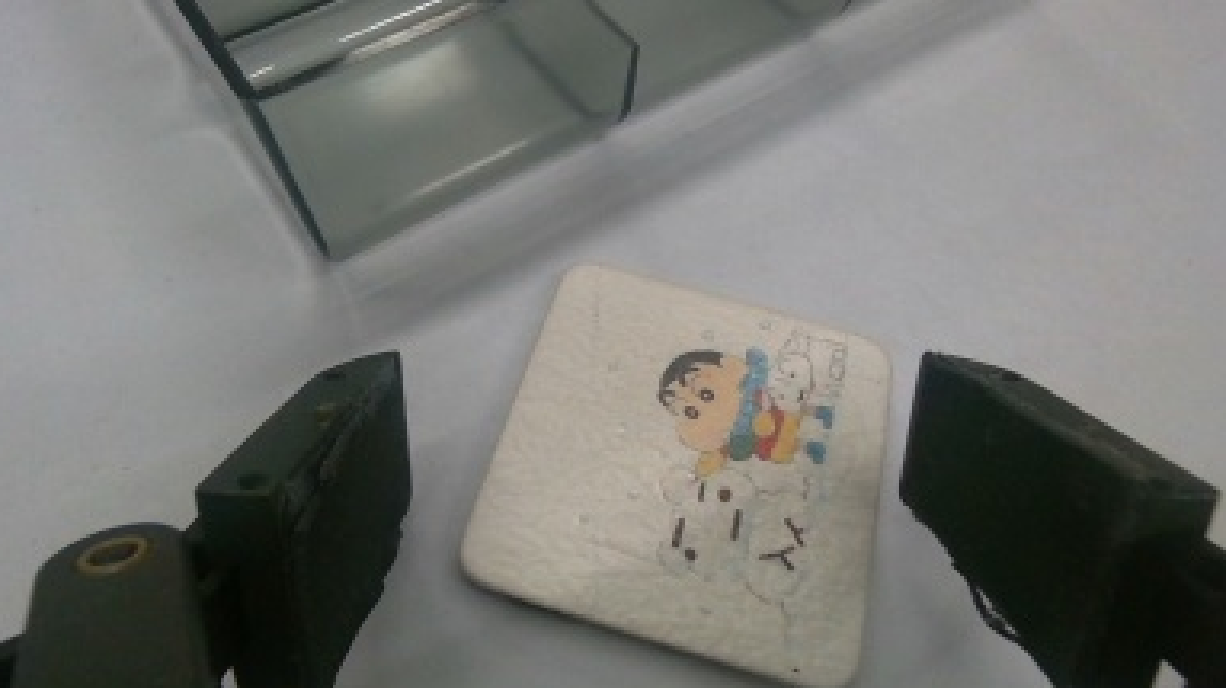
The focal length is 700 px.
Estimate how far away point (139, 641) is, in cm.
4.9
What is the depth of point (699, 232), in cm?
13.4
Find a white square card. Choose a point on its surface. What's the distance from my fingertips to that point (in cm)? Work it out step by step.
Where the fingertips would meet: pixel (648, 396), depth ≈ 11.2 cm
White square card: pixel (683, 478), depth ≈ 10.8 cm
Forward = object depth - fingertip depth = 10.8 - 11.2 = -0.4 cm
Right of the fingertips ≈ 0.5 cm
Down from the fingertips ≈ 1.3 cm
Distance = √(forward² + right² + down²) = √((-0.4)² + 0.5² + 1.3²) = 1.4 cm
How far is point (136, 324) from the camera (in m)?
0.121
